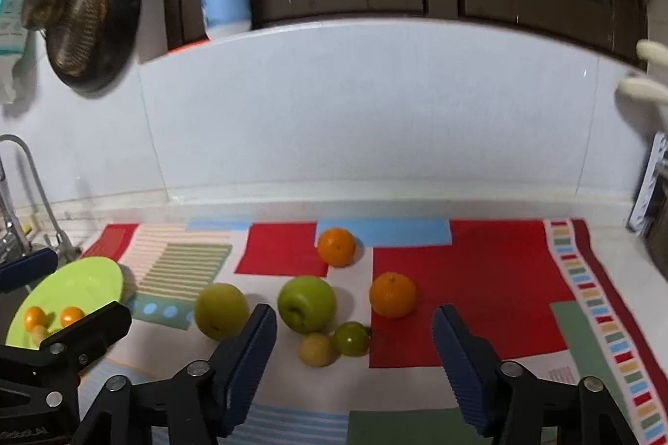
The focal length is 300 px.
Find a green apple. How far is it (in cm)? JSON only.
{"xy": [307, 300], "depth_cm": 22.6}
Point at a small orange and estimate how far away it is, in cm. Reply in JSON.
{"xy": [392, 293], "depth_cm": 24.5}
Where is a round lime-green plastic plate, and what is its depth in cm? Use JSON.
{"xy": [99, 273], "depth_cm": 29.1}
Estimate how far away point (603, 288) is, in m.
0.251
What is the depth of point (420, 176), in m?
0.354
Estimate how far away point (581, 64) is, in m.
0.251
